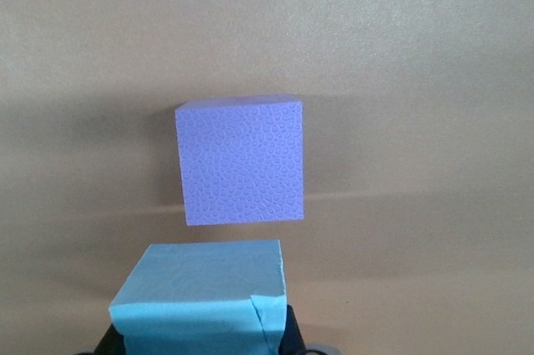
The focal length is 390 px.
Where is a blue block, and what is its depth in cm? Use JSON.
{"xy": [240, 143], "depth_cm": 18.4}
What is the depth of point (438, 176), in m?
0.248
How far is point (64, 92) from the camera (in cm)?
23.9
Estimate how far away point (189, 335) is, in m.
0.136
